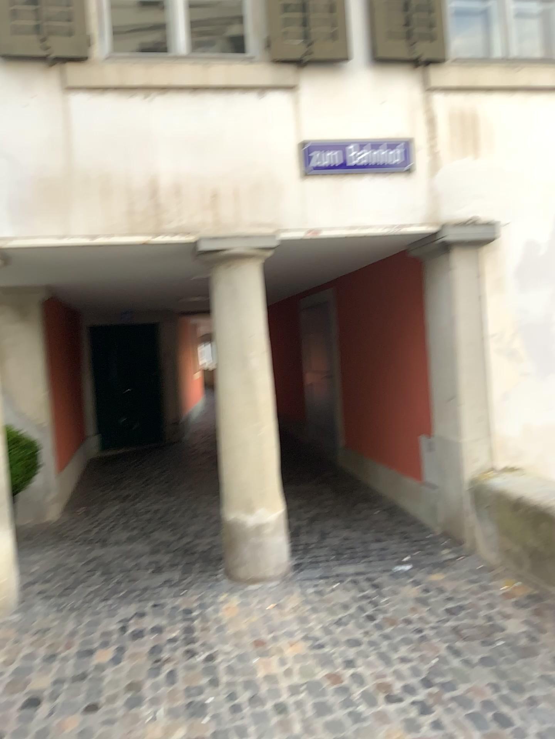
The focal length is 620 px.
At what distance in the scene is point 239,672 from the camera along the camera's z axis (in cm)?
293

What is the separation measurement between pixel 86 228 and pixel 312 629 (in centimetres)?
267

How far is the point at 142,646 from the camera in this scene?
3221mm

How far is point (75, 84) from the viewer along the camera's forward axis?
3.72m

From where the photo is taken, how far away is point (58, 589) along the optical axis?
13.3ft

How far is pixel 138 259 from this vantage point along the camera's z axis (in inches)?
166

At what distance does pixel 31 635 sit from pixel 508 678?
8.18 ft

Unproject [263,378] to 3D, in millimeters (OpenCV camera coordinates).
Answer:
(-102, 71, 4027)

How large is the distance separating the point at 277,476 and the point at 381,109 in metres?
2.56

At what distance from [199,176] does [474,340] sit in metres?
2.16

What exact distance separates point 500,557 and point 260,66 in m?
3.45

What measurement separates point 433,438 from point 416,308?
99cm

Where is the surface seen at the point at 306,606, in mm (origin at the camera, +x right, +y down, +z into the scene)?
(162, 1396, 3600)

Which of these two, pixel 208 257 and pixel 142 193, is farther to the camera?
pixel 208 257

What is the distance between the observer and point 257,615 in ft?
11.5

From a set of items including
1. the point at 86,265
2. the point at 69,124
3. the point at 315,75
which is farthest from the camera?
the point at 86,265

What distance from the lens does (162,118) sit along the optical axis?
12.6ft

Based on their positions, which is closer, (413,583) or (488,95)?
(413,583)

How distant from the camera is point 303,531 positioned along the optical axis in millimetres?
4910

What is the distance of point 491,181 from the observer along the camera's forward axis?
4.27 m

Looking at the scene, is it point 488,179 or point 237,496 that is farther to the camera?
point 488,179

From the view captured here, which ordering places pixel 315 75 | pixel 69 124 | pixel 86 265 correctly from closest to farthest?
pixel 69 124
pixel 315 75
pixel 86 265

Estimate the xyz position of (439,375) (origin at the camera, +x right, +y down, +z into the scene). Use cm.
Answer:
(115, 6, 441)
